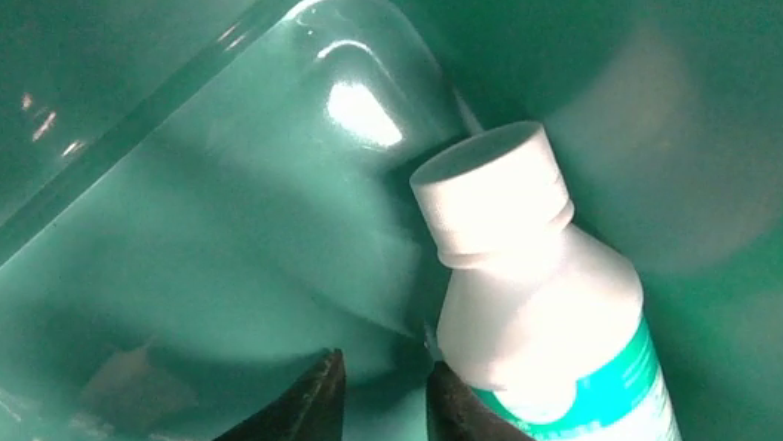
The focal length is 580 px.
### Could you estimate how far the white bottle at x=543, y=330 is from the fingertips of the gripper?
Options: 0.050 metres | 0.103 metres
0.050 metres

